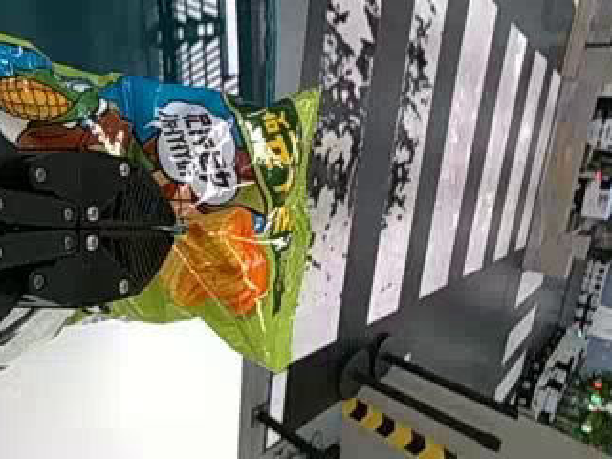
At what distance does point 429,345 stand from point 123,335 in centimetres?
343.7

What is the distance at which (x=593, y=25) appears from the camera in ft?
17.091

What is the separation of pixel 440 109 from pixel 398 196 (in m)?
0.695

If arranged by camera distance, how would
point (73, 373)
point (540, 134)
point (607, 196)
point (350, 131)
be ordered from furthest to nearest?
point (607, 196) > point (540, 134) > point (350, 131) > point (73, 373)

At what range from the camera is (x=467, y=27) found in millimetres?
2790

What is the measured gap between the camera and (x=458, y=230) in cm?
350.9

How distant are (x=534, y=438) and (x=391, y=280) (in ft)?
4.090

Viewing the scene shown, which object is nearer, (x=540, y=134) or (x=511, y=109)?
(x=511, y=109)

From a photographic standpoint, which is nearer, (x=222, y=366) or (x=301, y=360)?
(x=222, y=366)

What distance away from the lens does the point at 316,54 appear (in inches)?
68.22

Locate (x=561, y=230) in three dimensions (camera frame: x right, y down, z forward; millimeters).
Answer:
(3906, 14, 6322)

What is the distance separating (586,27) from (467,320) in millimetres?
3959

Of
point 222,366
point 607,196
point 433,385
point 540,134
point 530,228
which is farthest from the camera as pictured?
point 607,196

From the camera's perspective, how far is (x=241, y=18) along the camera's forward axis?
38.0cm

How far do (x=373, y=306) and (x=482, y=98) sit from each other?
76.56 inches

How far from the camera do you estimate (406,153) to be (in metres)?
2.530

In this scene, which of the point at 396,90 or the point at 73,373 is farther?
the point at 396,90

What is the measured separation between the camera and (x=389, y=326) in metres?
2.878

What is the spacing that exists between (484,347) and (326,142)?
427.3cm

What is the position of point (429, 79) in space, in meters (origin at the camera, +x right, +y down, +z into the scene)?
(0.759, -0.927, 2.544)

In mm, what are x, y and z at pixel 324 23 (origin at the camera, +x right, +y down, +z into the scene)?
(76, -862, 1725)

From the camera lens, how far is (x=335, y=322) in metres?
2.325

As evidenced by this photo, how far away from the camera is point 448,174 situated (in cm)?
310.1
